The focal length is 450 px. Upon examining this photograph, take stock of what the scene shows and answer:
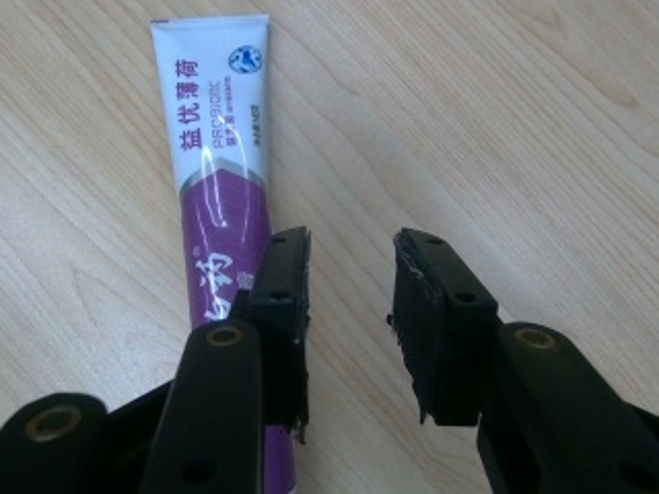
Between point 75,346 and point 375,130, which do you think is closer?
point 75,346

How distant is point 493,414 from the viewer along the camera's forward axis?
73 millimetres

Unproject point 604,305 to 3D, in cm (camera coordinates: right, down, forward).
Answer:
(11.6, 2.5, 19.3)

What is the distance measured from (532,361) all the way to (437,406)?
0.021 metres

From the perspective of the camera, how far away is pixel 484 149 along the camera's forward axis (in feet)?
0.630

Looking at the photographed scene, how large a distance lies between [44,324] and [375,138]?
145mm

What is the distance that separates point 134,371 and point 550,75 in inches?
8.33

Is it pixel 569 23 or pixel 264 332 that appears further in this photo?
pixel 569 23

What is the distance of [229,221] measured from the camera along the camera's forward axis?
0.150 m

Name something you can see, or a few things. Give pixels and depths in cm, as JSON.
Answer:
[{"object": "toothpaste tube", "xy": [217, 186], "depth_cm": 15.2}]

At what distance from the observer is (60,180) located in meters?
0.163

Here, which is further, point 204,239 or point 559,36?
point 559,36

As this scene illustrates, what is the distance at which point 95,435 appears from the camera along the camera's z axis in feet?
0.178

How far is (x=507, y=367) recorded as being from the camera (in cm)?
6.9

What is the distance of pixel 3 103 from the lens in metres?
0.162

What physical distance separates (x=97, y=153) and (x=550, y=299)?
19.1 cm

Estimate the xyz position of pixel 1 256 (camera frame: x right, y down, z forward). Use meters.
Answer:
(-0.120, 0.003, 0.157)

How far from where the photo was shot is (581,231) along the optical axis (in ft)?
0.641
